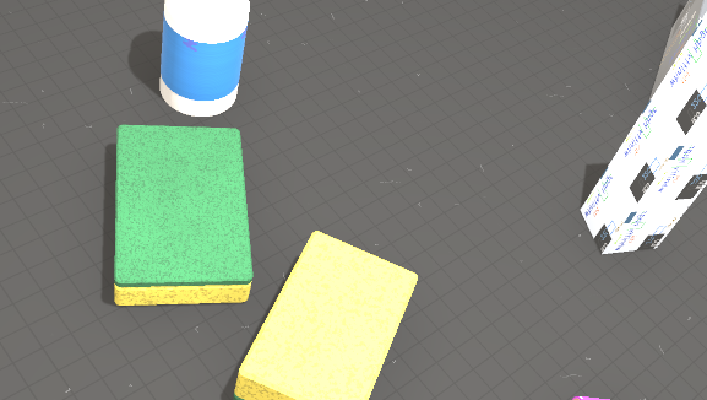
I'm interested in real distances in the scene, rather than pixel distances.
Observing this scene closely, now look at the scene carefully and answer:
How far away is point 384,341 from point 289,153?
0.165 m

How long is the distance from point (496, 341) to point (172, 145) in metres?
0.228

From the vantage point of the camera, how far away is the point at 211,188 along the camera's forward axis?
54.5 centimetres

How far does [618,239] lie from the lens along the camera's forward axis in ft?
1.954

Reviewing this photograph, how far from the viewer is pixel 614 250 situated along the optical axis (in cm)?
60.7

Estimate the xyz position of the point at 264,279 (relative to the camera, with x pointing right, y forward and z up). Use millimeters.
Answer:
(-52, 544, -46)

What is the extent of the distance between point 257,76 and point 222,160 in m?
0.106

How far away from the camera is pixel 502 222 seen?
60.7 centimetres

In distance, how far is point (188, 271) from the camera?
0.507 metres

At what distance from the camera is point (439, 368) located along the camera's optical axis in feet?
1.738

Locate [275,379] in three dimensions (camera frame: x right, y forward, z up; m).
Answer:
(-0.039, 0.469, -0.091)

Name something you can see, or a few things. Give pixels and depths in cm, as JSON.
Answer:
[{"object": "box", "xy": [691, 125], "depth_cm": 50.7}, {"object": "sponge", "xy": [180, 216], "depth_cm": 52.8}]

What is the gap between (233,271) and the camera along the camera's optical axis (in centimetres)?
51.3

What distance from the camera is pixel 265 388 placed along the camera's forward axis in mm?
470
